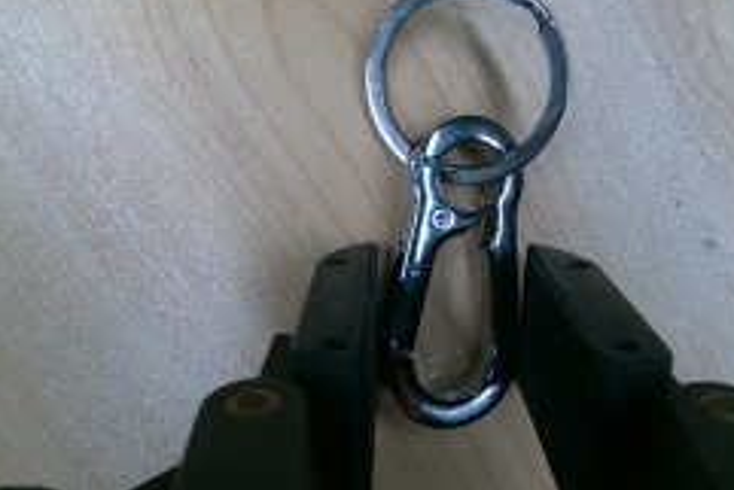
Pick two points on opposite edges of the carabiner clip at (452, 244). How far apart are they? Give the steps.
Actual size ≈ 4.6 cm
Edges: (447, 427), (457, 120)
Size in pixels = √((457 - 447)² + (427 - 120)²) = 307 px
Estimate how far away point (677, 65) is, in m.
0.105
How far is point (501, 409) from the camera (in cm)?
11.3
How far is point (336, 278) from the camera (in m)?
0.085
